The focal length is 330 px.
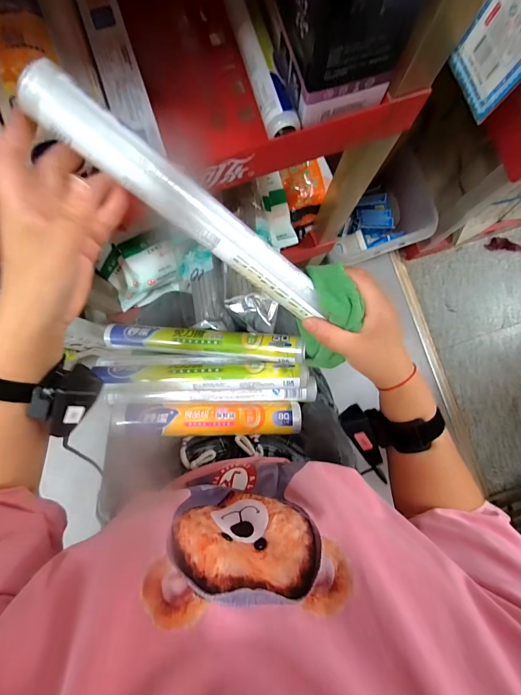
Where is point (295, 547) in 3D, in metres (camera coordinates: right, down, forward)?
(0.024, 0.140, 0.232)

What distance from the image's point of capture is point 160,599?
0.20 meters

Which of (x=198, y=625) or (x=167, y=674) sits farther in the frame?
(x=198, y=625)

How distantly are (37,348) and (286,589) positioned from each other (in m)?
0.25

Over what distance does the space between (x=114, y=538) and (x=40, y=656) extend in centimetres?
6.7

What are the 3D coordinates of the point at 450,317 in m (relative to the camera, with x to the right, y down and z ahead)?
(0.558, -0.089, 0.975)

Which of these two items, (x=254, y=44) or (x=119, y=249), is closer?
(x=254, y=44)

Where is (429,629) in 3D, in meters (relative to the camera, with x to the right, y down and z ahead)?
(0.093, 0.155, 0.182)

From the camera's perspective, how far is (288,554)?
0.756ft

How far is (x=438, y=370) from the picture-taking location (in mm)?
977

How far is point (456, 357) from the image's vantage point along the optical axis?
975 mm

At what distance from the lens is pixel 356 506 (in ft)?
0.89

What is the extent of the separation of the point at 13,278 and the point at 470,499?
0.46m

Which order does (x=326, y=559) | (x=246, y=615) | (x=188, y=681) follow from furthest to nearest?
(x=326, y=559), (x=246, y=615), (x=188, y=681)

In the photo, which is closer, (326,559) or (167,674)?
(167,674)

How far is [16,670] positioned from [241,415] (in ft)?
1.02

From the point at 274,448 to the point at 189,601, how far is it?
0.26 metres

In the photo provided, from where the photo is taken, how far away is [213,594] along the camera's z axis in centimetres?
19.9

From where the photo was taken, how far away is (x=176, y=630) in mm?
188

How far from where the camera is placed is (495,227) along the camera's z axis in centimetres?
94.3

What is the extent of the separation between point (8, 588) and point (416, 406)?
360 millimetres

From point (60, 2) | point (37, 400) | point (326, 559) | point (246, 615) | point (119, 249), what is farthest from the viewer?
point (119, 249)

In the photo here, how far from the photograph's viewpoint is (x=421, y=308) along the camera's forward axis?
3.227ft
